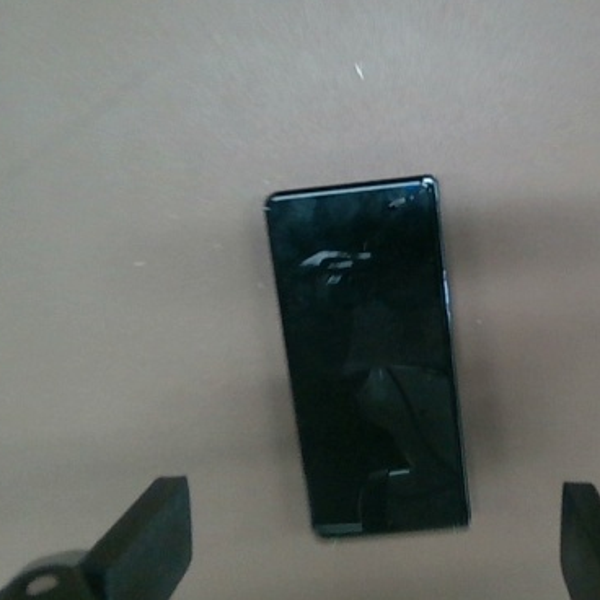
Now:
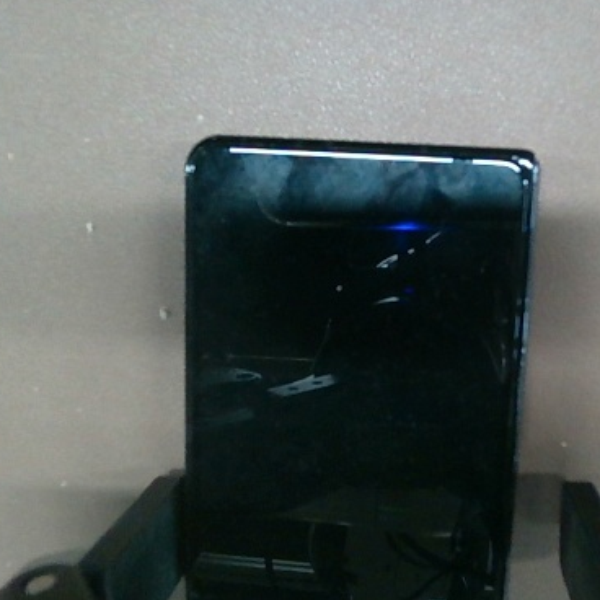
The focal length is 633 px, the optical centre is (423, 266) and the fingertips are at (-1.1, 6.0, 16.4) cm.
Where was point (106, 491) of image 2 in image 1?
[242, 385]
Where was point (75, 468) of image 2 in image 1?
[224, 375]
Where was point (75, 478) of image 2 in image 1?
[226, 380]
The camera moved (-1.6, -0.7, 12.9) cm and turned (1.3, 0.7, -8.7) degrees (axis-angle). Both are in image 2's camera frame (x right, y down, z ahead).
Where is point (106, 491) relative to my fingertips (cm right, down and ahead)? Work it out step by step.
Match in image 1: (242, 385)
Lens distortion: small
Corrected for the turn = (242, 385) rotated by (-1.3, -0.7, 8.7) degrees = (216, 371)
Parallax in y = 371 - 491 = -120 px
Pixels from centre = 371 - 266 = 105 px
Depth = (focal length · move down - pixels from centre · move ahead) / parallax = (633 · (-0.7) - 105 · 12.9) / (-120) = (-443.1 - 1354.5) / (-120) = -1797.6 / (-120) = 15.0 cm
Right of the camera = (x - centre x) · depth / focal length = (106 - 423) · 15.0 / 633 = -7.5 cm
Down from the camera = (y - centre y) · depth / focal length = (491 - 266) · 15.0 / 633 = 5.3 cm
From the fingertips = (right, down, depth) - fingertips = (-7.5, 5.3, 15.0) - (-1.1, 6.0, 16.4) = (-6.4, -0.7, -1.4) cm
Would the fingertips close on that exact spot? no
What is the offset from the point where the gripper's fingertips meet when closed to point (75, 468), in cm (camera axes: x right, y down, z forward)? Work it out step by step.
Match in image 1: (224, 375)
Lens distortion: small
Corrected for the turn = (224, 375) rotated by (-1.3, -0.7, 8.7) degrees = (199, 358)
Parallax in x = 199 - 75 = 124 px
Pixels from centre = 199 - 423 = -224 px
Depth = (focal length · move right - pixels from centre · move ahead) / parallax = (633 · (-1.6) - (-224) · 12.9) / 124 = (-1012.8 - (-2889.6)) / 124 = 1876.8 / 124 = 15.1 cm
Right of the camera = (x - centre x) · depth / focal length = (75 - 423) · 15.1 / 633 = -8.3 cm
Down from the camera = (y - centre y) · depth / focal length = (468 - 266) · 15.1 / 633 = 4.8 cm
From the fingertips = (right, down, depth) - fingertips = (-8.3, 4.8, 15.1) - (-1.1, 6.0, 16.4) = (-7.2, -1.2, -1.3) cm
Would the fingertips close on that exact spot? no
